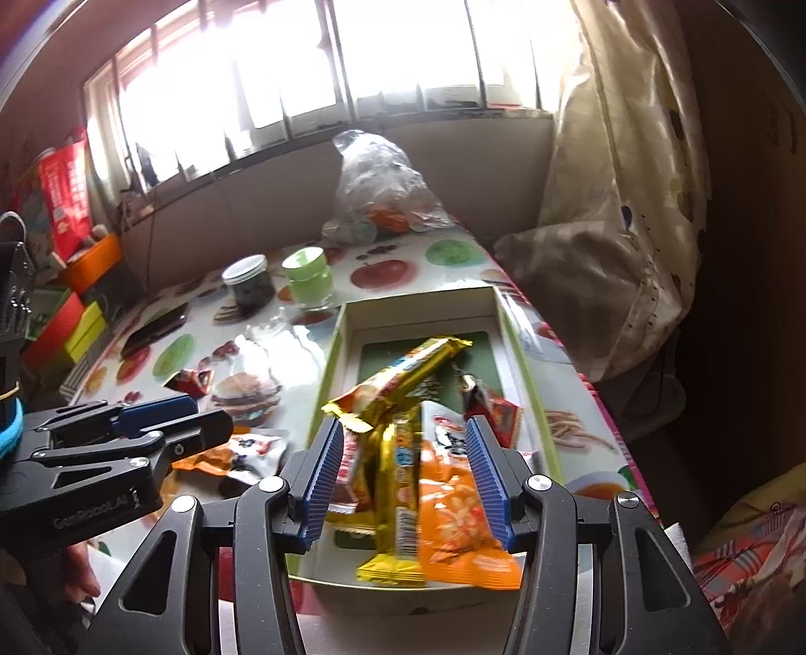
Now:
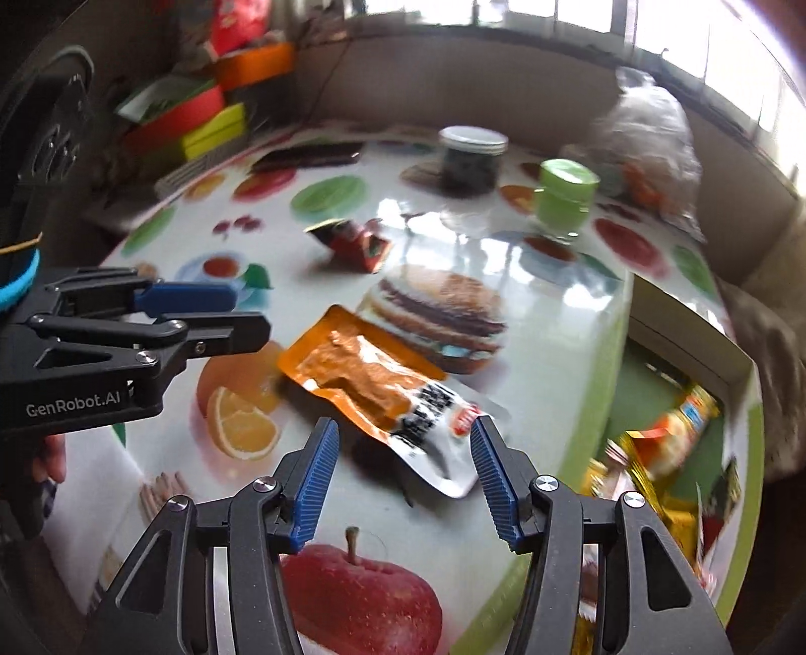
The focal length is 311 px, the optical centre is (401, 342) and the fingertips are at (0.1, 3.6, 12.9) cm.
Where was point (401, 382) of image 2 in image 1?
[228, 443]
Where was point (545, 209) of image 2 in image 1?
[299, 294]
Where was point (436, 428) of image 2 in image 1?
[248, 456]
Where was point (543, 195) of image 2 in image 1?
[293, 285]
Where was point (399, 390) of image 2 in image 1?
[227, 446]
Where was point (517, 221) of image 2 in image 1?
[290, 311]
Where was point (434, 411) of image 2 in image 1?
[246, 448]
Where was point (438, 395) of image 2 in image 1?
[247, 440]
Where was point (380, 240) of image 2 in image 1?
[205, 373]
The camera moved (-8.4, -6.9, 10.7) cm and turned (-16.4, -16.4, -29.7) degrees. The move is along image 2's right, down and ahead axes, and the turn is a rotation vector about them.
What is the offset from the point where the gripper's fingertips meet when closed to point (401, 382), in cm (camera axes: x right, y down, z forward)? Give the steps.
Match in image 1: (228, 443)
Lens distortion: large, but it has little effect on this depth
Without the rotation = (228, 443) rotated by (16.4, 16.4, 29.7) degrees = (328, 283)
Parallax in y = 283 - 382 = -99 px
Pixels from centre = 283 - 342 = -59 px
Depth = (focal length * move down - pixels from centre * move ahead) / parallax = (311 * (-6.9) - (-59) * 10.7) / (-99) = (-2145.9 - (-631.3)) / (-99) = -1514.6 / (-99) = 15.3 cm
Right of the camera = (x - centre x) * depth / focal length = (401 - 401) * 15.3 / 311 = 0.0 cm
Down from the camera = (y - centre y) * depth / focal length = (382 - 342) * 15.3 / 311 = 2.0 cm
From the fingertips = (right, down, depth) - fingertips = (0.0, 2.0, 15.3) - (0.1, 3.6, 12.9) = (-0.1, -1.6, 2.4) cm
Is that point where the fingertips would close? no
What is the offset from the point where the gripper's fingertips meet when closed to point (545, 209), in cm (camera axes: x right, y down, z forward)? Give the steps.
Match in image 1: (299, 294)
Lens distortion: too large to triangulate
Depth: about 23.9 cm
Right of the camera: about 13.0 cm
Down from the camera: about -12.0 cm
From the fingertips = (right, down, depth) - fingertips = (13.0, -12.0, 23.9) - (0.1, 3.6, 12.9) = (12.9, -15.6, 11.0) cm
Is that point where the fingertips would close? no
